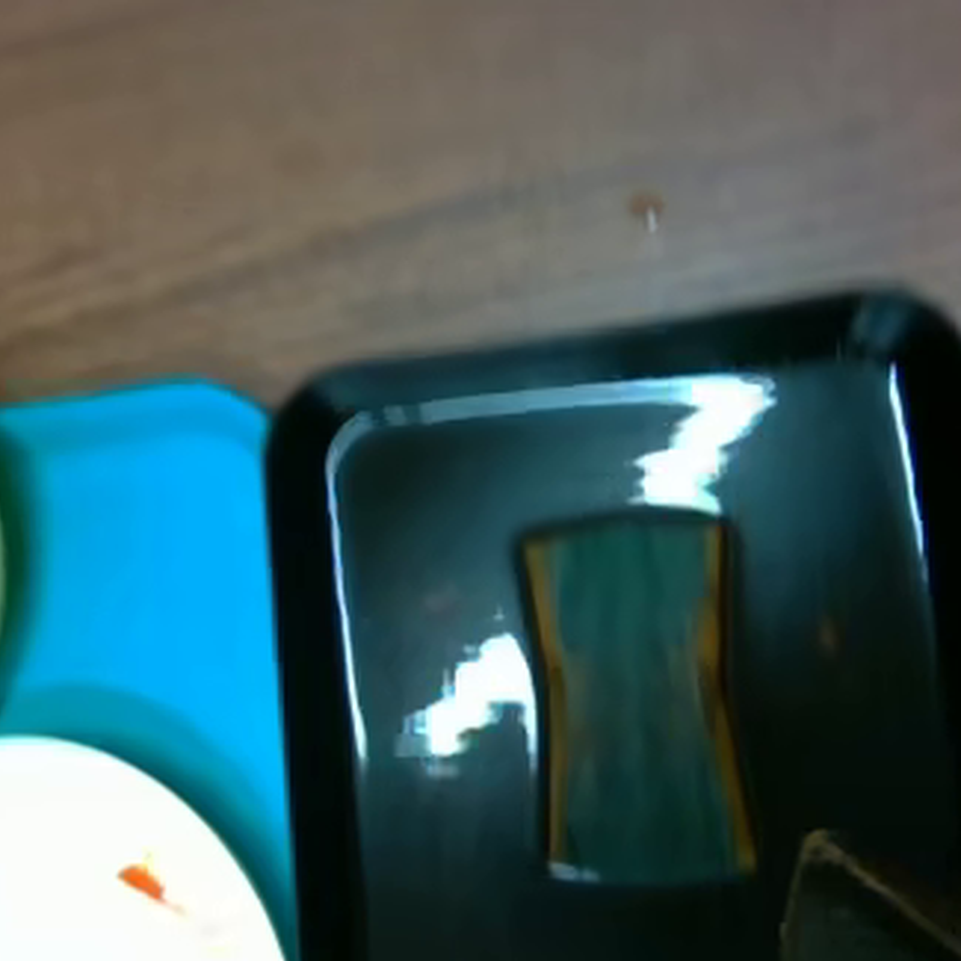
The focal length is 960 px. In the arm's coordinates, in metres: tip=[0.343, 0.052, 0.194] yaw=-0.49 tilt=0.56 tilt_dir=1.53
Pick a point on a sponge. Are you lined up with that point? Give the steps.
Sponge: pixel (640, 702)
Spot straight below the gripper: (550, 694)
Gap right in the image ≈ 0.026 m
Gap up in the image ≈ -0.001 m
Image right, in the arm's axes = (cos(yaw), sin(yaw)) = (cos(-0.49), sin(-0.49)) = (0.882, -0.471)
Image up, in the arm's axes = (-sin(yaw), cos(yaw)) = (0.471, 0.882)
Move = gap right · image right + gap up · image up = 0.026 · (0.882, -0.471) + (-0.001) · (0.471, 0.882) = (0.022, -0.013) m
Target = tip + move = (0.343, 0.052) + (0.022, -0.013) = (0.365, 0.039) m
Distance to move = √(0.022² + (-0.013)²) = 0.026 m
Lined up (within 0.02 m)? 0.026 ≥ 0.02, so no
